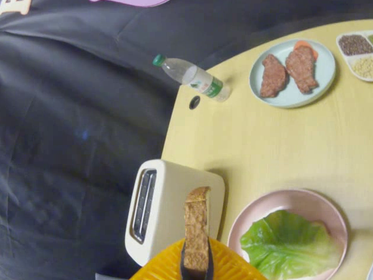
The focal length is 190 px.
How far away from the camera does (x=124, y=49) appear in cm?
72.5

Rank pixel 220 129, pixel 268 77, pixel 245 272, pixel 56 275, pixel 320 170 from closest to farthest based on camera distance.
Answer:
pixel 245 272, pixel 320 170, pixel 268 77, pixel 220 129, pixel 56 275

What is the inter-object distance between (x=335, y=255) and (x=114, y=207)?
34.61 inches

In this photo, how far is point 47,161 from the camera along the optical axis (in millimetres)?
680

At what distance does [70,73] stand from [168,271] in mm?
940

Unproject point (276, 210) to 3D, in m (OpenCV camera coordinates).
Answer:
(0.146, 0.126, 0.267)

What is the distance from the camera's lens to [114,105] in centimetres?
83.3

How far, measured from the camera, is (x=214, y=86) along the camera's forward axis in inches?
18.78

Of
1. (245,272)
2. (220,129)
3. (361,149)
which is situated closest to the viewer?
(245,272)

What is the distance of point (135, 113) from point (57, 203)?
59.4 cm

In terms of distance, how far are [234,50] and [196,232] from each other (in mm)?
744

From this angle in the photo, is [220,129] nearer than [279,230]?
No

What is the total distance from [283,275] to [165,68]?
52.8cm

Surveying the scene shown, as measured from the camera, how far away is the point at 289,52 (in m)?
0.372

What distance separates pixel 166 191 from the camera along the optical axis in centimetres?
29.7

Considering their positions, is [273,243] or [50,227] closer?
[273,243]

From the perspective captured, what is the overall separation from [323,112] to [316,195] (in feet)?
0.554

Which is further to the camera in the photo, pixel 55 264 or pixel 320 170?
pixel 55 264

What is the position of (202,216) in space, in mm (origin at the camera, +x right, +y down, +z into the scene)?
(10, 57, 116)

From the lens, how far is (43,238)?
2.023ft

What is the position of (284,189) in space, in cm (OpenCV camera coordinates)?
(14.6, 8.1, 25.3)

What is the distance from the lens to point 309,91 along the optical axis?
0.293m

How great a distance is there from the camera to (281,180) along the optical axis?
29.4 cm
